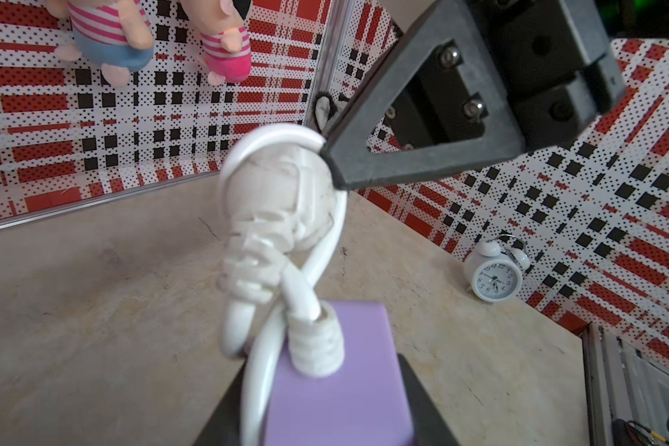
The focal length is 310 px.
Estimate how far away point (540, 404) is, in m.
0.414
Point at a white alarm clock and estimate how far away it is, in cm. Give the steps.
Location: (495, 266)
Edge pixels: (469, 283), (526, 253)
Apparent size = sqrt((526 - 469)^2 + (283 - 253)^2) = 64 px
Real size: about 10.4 cm
Depth = focal length * real size / apparent size = 310 * 10.4 / 64 = 50.4 cm
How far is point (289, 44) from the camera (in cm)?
68.4
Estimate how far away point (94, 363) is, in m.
0.305
